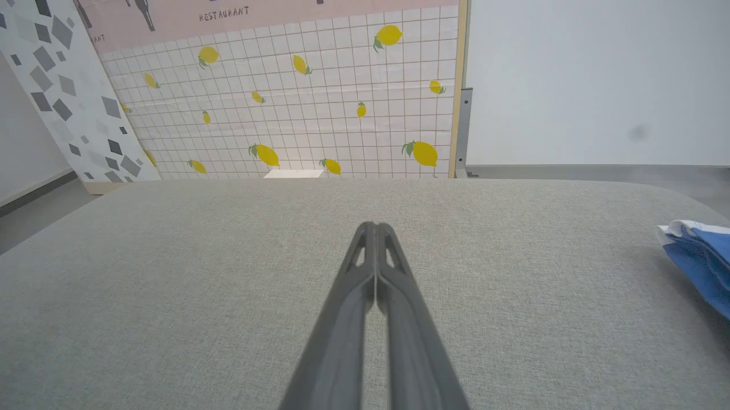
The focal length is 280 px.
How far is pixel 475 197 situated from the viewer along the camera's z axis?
399 mm

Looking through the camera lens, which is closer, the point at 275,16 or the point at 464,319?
the point at 464,319

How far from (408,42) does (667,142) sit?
973mm

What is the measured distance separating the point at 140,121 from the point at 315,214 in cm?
114.2

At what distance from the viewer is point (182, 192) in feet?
1.641

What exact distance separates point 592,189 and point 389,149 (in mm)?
632

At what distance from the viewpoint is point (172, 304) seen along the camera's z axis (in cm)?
28.0

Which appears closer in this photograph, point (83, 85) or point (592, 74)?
point (592, 74)

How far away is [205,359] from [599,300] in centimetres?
34.0

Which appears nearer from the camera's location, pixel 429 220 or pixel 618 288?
pixel 618 288

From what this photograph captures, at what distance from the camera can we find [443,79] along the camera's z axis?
2.650 ft

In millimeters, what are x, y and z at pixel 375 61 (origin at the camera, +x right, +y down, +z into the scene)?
(27, -417, 820)

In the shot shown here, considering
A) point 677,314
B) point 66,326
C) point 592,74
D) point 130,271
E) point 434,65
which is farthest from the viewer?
point 592,74

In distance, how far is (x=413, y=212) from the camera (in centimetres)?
37.8

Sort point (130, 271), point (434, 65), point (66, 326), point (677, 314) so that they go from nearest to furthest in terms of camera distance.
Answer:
point (677, 314) < point (66, 326) < point (130, 271) < point (434, 65)

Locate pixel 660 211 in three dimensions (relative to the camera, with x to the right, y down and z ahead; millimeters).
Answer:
(371, 9, 344)

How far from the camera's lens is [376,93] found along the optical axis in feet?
2.839

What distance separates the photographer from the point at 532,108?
0.975 metres

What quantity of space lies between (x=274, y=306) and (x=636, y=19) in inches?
47.60

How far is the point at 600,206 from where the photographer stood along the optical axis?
357 millimetres

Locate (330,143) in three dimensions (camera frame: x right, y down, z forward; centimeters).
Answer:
(-12.5, -21.3, 98.9)

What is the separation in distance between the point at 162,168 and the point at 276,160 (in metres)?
0.565

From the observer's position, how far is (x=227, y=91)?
3.149 feet
